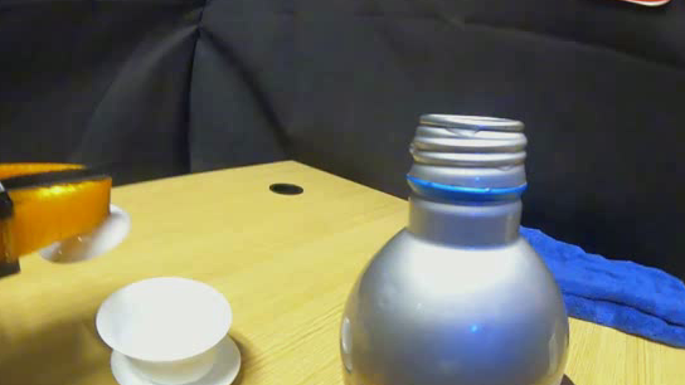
Estimate how far from the lens the spot at pixel (383, 174) is.
Around 587 millimetres.

Distance, the spot at pixel (442, 152) to the spot at pixel (534, 356)?
Around 55 millimetres.

Work out how far the spot at pixel (571, 53) is from the camera's viewpoint.
Around 369 millimetres.

What's the 3D distance the spot at pixel (398, 295) to the spot at pixel (571, 53)?
Around 423 millimetres.

The spot at pixel (534, 356) vs the spot at pixel (680, 284): is the first one farther from the camera? Reply YES or NO.
NO.

